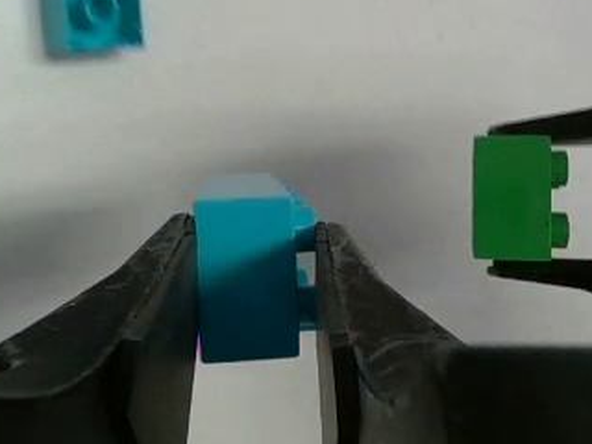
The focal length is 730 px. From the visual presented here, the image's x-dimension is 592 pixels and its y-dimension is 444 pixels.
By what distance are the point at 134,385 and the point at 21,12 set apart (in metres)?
0.224

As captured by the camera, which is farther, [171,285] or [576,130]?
[576,130]

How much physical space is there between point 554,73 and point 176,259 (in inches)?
17.12

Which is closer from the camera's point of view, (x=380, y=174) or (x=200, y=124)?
(x=200, y=124)

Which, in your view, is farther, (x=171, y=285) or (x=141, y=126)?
(x=141, y=126)

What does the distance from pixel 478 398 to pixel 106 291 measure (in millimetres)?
77

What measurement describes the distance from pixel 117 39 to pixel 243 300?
0.169 metres

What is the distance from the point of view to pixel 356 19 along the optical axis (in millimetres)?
370

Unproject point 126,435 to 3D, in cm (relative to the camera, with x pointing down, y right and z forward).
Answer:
(2.2, -1.8, 7.9)

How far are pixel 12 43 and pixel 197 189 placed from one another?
102 millimetres

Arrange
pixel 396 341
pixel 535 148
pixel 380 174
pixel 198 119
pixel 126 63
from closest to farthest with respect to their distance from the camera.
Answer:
pixel 396 341 → pixel 535 148 → pixel 126 63 → pixel 198 119 → pixel 380 174

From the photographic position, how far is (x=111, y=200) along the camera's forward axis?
11.90 inches

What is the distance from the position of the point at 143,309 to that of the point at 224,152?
241 millimetres

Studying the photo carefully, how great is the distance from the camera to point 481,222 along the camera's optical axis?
188 millimetres

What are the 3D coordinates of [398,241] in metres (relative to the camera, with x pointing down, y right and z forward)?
(0.010, 0.058, 0.418)

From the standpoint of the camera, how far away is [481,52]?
43.8cm

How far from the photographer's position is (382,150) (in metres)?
0.397

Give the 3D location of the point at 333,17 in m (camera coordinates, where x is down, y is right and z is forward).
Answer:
(-0.103, 0.019, 0.359)

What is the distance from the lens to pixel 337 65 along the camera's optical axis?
1.203 feet

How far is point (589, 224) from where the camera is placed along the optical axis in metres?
0.552

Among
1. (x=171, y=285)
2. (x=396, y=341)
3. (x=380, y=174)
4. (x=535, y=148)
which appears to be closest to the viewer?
(x=396, y=341)

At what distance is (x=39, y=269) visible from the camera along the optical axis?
0.289m

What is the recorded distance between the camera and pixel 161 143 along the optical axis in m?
0.312
